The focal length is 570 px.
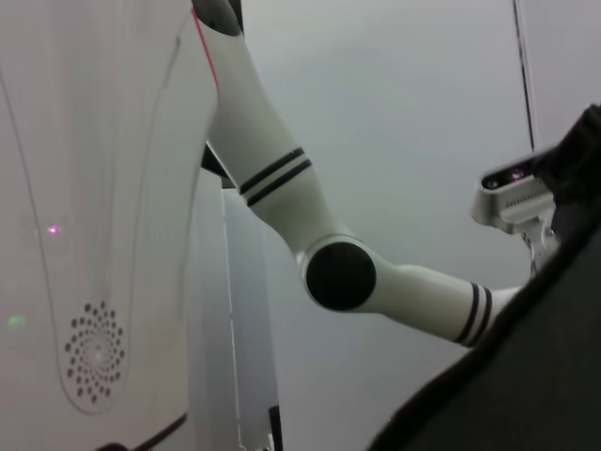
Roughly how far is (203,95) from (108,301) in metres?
0.175

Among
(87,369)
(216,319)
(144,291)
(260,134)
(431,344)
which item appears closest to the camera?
(87,369)

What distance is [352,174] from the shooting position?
32.85 inches

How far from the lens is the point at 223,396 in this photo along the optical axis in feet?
10.275

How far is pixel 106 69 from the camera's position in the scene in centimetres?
26.5

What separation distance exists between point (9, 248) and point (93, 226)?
46mm

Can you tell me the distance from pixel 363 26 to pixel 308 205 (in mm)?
442

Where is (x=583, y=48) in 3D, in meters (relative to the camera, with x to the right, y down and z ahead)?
(0.358, -0.231, 0.742)

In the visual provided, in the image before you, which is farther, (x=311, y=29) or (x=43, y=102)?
(x=311, y=29)

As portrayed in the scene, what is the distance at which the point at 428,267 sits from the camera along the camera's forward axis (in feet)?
2.586

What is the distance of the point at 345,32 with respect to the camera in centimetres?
84.9

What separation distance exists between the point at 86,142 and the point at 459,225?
614 mm

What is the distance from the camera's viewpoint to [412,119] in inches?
31.93

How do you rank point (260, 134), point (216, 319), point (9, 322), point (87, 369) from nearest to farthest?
point (9, 322) → point (87, 369) → point (260, 134) → point (216, 319)

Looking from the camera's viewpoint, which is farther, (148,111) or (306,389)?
(306,389)

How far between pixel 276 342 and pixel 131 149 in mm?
602

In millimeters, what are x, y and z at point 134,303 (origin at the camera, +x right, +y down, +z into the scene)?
(-84, 37, 278)

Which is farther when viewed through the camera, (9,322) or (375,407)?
(375,407)

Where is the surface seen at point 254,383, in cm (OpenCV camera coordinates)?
(-31.2, 94.5, 344.3)

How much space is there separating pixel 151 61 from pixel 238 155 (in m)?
0.181

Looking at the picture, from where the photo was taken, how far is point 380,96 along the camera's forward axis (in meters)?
0.828

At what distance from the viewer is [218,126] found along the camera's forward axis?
478 mm

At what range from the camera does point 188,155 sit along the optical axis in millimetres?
350
